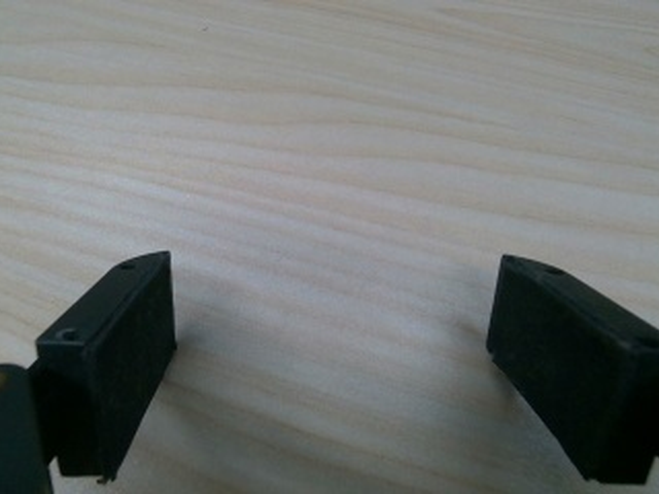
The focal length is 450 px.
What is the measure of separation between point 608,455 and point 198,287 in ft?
0.28

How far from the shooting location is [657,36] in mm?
174

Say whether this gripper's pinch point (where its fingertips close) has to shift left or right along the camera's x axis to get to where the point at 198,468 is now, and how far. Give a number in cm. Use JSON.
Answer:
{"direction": "left", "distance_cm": 2.4}

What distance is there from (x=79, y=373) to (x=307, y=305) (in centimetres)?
5.8

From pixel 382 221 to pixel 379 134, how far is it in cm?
3.2

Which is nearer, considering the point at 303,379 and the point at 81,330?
the point at 81,330

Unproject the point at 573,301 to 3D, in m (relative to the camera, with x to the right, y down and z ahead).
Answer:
(0.038, 0.009, 0.074)

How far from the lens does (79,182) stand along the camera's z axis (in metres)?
0.12

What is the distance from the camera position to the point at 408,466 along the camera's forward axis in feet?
0.30

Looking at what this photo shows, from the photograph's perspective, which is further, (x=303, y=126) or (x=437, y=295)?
(x=303, y=126)

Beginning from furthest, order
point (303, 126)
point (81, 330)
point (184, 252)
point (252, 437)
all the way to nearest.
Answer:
1. point (303, 126)
2. point (184, 252)
3. point (252, 437)
4. point (81, 330)

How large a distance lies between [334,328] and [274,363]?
16 millimetres

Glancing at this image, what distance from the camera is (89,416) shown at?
0.192ft

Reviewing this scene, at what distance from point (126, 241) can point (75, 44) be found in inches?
3.49

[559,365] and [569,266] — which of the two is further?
[569,266]

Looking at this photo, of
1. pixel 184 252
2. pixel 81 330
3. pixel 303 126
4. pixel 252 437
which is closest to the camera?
pixel 81 330

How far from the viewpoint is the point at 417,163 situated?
134 mm

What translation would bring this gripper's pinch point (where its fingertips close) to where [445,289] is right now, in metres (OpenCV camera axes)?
(0.030, 0.002, 0.001)

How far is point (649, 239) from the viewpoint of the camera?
0.13 m

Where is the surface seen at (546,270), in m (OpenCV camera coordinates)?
(0.039, 0.004, 0.085)

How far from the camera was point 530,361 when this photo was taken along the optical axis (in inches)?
3.23

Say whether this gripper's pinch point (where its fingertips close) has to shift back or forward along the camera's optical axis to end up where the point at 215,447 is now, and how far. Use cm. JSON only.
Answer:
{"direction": "back", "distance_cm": 2.3}

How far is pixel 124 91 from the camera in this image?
14.0cm

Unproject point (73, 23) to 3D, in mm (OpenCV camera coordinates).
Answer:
(-95, -83, 155)

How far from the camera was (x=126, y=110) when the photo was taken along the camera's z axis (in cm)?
13.6

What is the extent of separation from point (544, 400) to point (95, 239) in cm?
10.7

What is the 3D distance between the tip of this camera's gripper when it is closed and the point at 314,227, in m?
0.02
